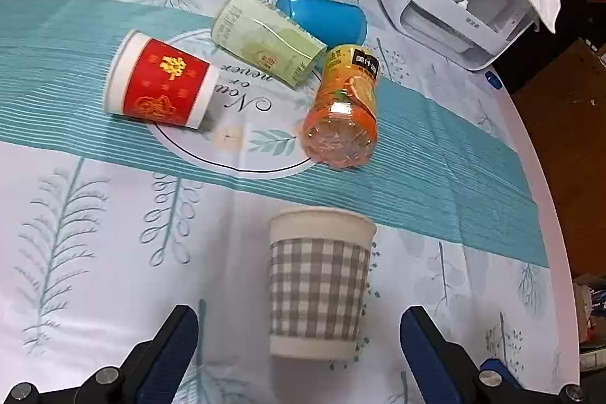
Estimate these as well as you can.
If the picture were rotated 90 degrees to the right, would the red cup at (154, 81) sit above or below the grey-and-white checked paper cup at (318, 246)? Answer in JSON. -> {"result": "above"}
Would someone who claims the red cup at (154, 81) lies right of the image centre be mistaken? Answer in JSON. -> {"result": "yes"}
If y counts upward from the bottom of the image, does max(y of the red cup at (154, 81), y of the grey-and-white checked paper cup at (318, 246)) equal the y of the red cup at (154, 81)? Answer in JSON. -> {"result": "yes"}
Cutting away the image from the bottom up, is the red cup at (154, 81) gone before the grey-and-white checked paper cup at (318, 246)? Answer in JSON. -> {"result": "no"}
